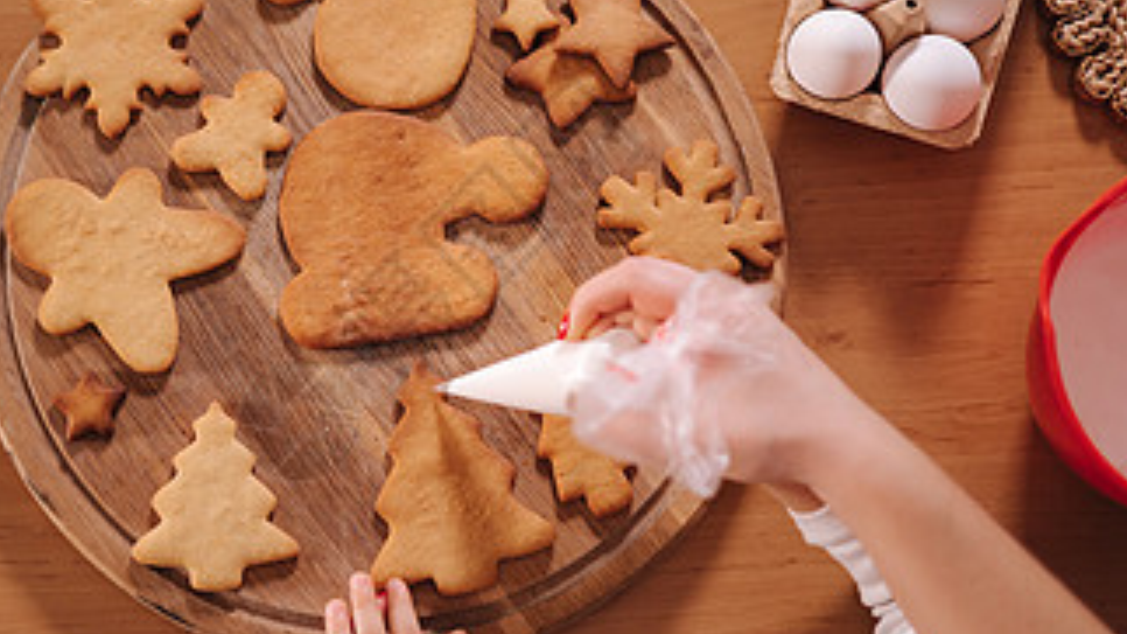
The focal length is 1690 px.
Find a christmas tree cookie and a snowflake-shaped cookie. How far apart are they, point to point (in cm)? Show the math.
Christmas tree cookie: pixel (449, 499), depth ≈ 78.3 cm
Snowflake-shaped cookie: pixel (113, 43), depth ≈ 81.1 cm
Difference across the image ≈ 26.8 cm
Depth difference = 81.1 − 78.3 = 2.8 cm
Straight-line distance = √(difference across the image² + depth difference²) = √(26.8² + 2.8²) = 26.9 cm
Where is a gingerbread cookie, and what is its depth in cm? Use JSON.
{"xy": [393, 225], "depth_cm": 80.3}
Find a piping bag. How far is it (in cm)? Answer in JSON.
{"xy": [645, 383], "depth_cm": 64.3}
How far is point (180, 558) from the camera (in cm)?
77.5
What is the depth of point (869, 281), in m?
0.827
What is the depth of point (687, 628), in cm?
80.3
